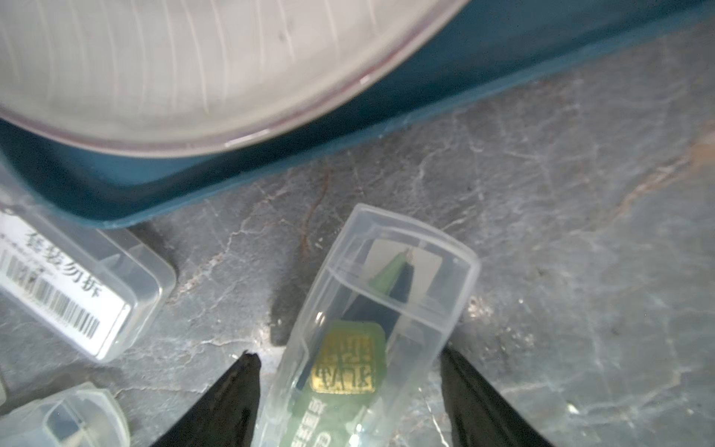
[request] Estimate depth: the spot at (343, 408). Round it.
[reply] 8 centimeters
[request] What's the camera's distance to the spot at (59, 396)? Round it.
[reply] 12 centimeters
[request] Tell me the distance from the camera to the spot at (67, 202). Round it.
[reply] 9 centimeters
